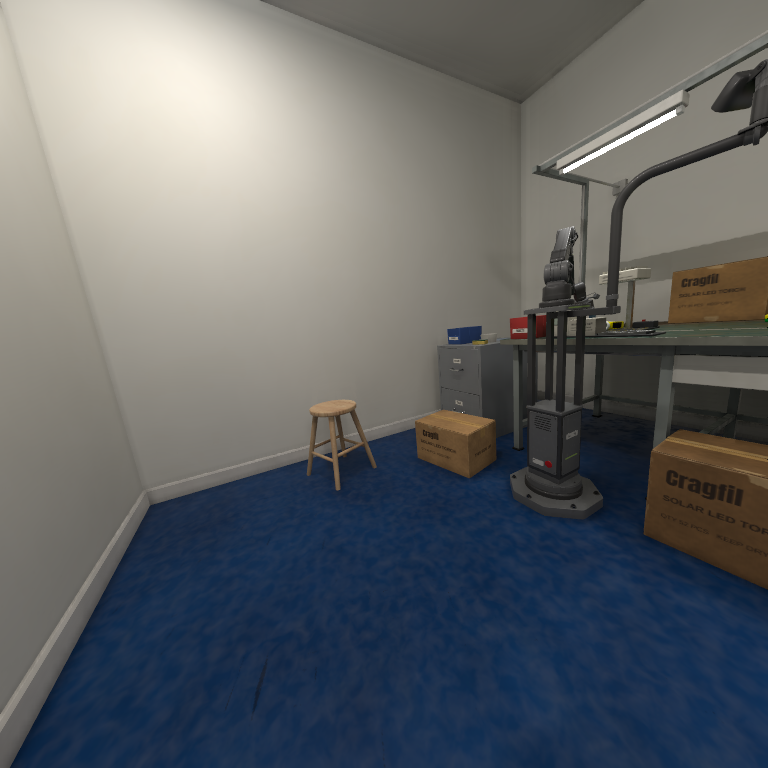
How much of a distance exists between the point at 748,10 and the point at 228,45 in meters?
2.817

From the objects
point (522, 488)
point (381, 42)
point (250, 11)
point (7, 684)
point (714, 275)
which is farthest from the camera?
point (381, 42)

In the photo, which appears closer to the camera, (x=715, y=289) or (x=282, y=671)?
(x=282, y=671)

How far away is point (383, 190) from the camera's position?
208.9 centimetres

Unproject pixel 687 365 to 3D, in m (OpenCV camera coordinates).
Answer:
(1.187, -0.072, 1.093)

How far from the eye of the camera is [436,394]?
8.434ft

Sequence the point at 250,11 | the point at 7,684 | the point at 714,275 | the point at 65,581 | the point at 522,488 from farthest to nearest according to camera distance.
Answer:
the point at 250,11 → the point at 714,275 → the point at 522,488 → the point at 65,581 → the point at 7,684

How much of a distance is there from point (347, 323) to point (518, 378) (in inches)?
49.03

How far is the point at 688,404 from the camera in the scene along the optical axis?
6.419ft

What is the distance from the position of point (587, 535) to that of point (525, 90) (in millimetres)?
3461

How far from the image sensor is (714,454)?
0.954m

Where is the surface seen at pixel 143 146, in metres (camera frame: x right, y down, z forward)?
(-1.256, -1.241, 1.459)

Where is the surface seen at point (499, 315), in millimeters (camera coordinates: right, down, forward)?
(1164, -690, 2815)

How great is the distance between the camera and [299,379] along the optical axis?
1.981 meters

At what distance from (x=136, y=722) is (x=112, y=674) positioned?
0.198 m

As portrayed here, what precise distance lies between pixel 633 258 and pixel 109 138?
10.880 ft

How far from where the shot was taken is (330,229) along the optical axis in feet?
6.391

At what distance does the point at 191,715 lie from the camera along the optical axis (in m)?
0.692

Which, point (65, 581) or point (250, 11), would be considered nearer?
point (65, 581)

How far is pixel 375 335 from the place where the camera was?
7.252ft

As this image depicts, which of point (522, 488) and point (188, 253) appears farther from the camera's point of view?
point (188, 253)

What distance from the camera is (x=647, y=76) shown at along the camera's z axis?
6.085 feet

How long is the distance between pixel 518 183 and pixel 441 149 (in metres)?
0.943
